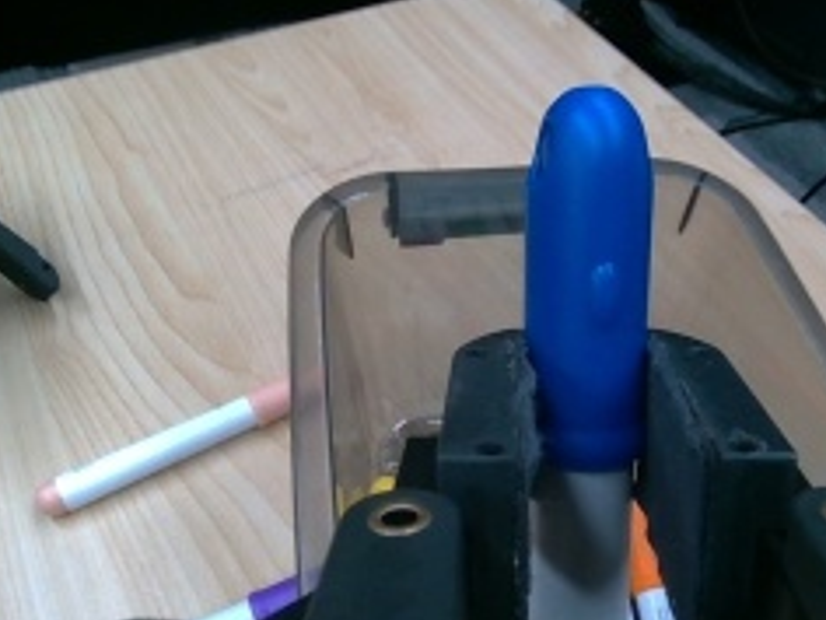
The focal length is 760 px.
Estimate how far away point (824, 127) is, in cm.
163.6
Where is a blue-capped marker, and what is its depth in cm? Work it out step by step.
Location: (589, 180)
Edge pixels: (578, 468), (595, 90)
Span in the image = √((595 − 578)² + (468 − 90)²) = 378 px
Actual span ≈ 4.9 cm
Depth = focal length × actual span ÷ span in the image = 760 × 4.9 ÷ 378 = 9.9 cm
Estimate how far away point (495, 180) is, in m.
0.273
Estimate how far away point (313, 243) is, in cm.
24.3
